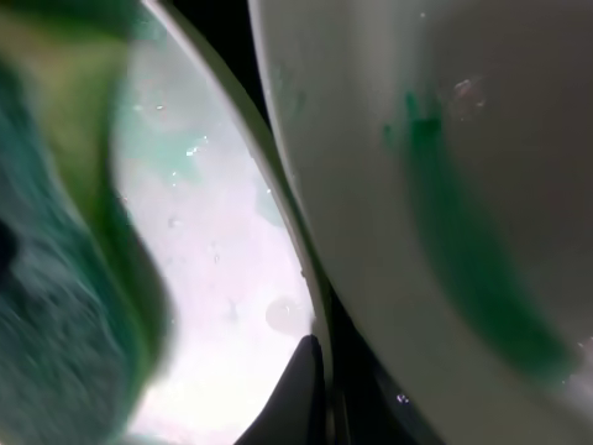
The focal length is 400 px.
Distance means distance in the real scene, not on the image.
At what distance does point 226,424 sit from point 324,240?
0.076 m

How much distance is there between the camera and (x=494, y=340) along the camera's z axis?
73 millimetres

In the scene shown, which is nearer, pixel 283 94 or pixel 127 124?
pixel 283 94

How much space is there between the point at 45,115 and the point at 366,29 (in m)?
0.087

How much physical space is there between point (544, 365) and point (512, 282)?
0.018 metres

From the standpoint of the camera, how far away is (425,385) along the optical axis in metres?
0.075

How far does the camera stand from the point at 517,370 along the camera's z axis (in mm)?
73

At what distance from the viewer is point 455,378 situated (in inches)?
2.94

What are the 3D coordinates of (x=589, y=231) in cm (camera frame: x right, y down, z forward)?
(4.7, 0.1, 6.1)

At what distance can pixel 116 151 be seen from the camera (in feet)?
0.333

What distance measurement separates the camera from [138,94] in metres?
0.090

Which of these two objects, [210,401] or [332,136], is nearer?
[332,136]

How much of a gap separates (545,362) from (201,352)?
0.085 meters

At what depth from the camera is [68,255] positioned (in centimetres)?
12.2

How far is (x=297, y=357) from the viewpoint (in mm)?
82

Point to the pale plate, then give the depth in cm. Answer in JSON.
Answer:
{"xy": [523, 148], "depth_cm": 6.0}

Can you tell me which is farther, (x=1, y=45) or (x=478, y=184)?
(x=1, y=45)

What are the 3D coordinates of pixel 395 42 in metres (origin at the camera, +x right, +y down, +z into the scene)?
(0.015, -0.028, 0.061)
